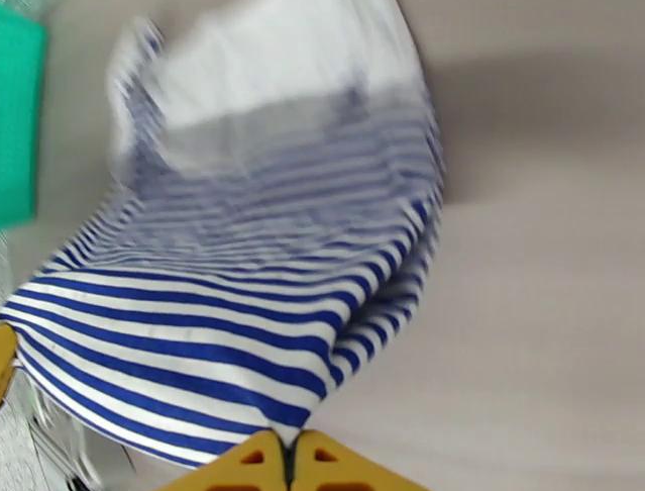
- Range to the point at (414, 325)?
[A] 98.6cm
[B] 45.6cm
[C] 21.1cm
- C
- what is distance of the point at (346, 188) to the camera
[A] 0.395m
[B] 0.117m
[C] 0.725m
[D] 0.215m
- D
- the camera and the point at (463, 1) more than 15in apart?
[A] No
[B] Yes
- A
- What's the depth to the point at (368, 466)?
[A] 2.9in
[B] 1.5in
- A
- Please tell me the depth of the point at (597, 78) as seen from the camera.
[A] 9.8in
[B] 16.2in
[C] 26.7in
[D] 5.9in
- D
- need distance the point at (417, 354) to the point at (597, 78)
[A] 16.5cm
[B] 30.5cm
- A
